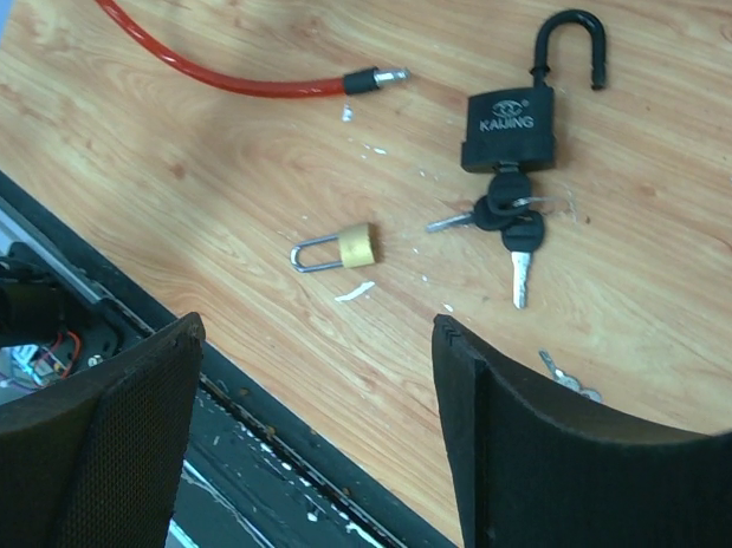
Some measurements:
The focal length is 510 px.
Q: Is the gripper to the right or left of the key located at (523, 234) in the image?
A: left
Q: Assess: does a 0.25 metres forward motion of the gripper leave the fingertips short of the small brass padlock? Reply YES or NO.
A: NO
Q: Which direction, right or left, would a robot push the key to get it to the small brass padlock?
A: left
